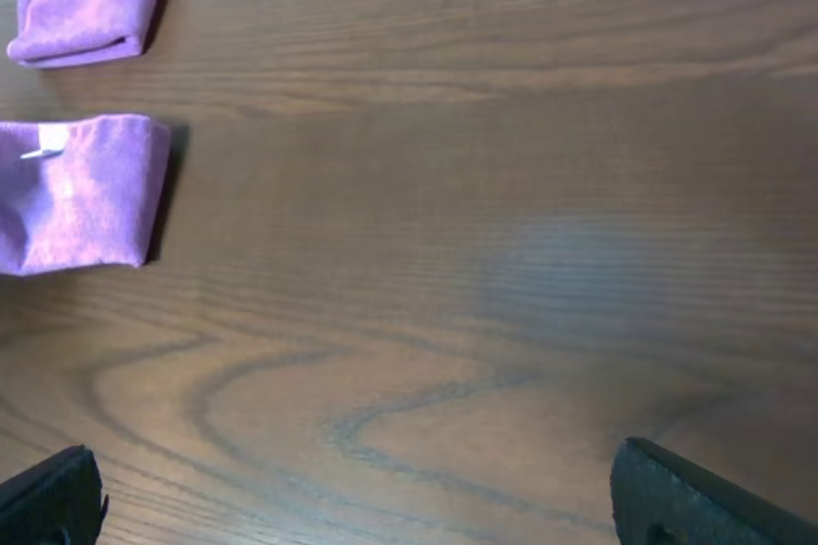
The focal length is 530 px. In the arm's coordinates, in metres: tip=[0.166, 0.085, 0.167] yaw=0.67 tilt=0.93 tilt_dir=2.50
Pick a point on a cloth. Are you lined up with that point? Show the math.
Cloth: pixel (62, 209)
Where the gripper would land, going straight down: (471, 526)
Gap right in the picture ≈ -0.262 m
Gap up in the picture ≈ 0.210 m
Picture right, in the arm's axes = (cos(yaw), sin(yaw)) = (cos(0.67), sin(0.67)) = (0.784, 0.621)
Picture up, in the arm's axes = (-sin(yaw), cos(yaw)) = (-0.621, 0.784)
Move = gap right × picture right + gap up × picture up = -0.262 × (0.784, 0.621) + 0.210 × (-0.621, 0.784) = (-0.336, 0.002) m
Goal = tip + move = (0.166, 0.085) + (-0.336, 0.002) = (-0.170, 0.087) m
Distance to move = √((-0.336)² + 0.002²) = 0.336 m
Lined up (within 0.02 m)? 0.336 ≥ 0.02, so no
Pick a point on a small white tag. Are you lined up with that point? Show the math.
Small white tag: pixel (51, 130)
Where the gripper would land, going straight down: (471, 526)
Gap right in the picture ≈ -0.281 m
Gap up in the picture ≈ 0.278 m
Picture right, in the arm's axes = (cos(yaw), sin(yaw)) = (cos(0.67), sin(0.67)) = (0.784, 0.621)
Picture up, in the arm's axes = (-sin(yaw), cos(yaw)) = (-0.621, 0.784)
Move = gap right × picture right + gap up × picture up = -0.281 × (0.784, 0.621) + 0.278 × (-0.621, 0.784) = (-0.393, 0.043) m
Goal = tip + move = (0.166, 0.085) + (-0.393, 0.043) = (-0.227, 0.128) m
Distance to move = √((-0.393)² + 0.043²) = 0.395 m
Lined up (within 0.02 m)? 0.395 ≥ 0.02, so no
